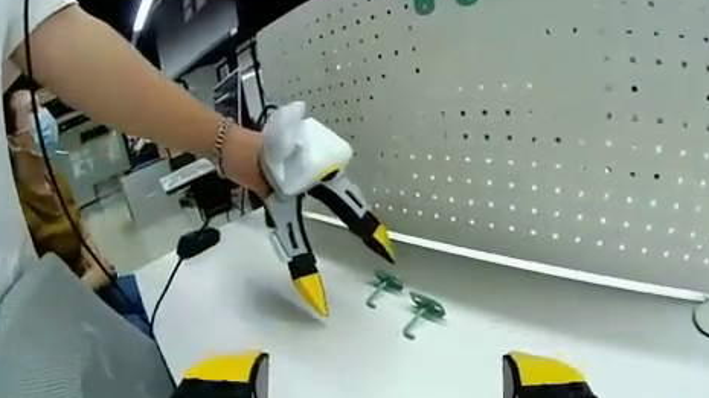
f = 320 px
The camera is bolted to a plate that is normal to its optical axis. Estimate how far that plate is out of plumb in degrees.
19
